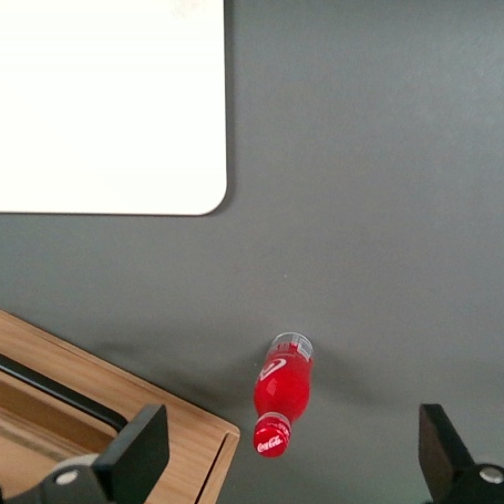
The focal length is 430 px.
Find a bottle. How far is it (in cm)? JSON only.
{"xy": [281, 389], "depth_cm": 38.1}
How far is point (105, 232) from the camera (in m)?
0.478
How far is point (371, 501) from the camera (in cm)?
53.2
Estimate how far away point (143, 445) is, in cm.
12.0
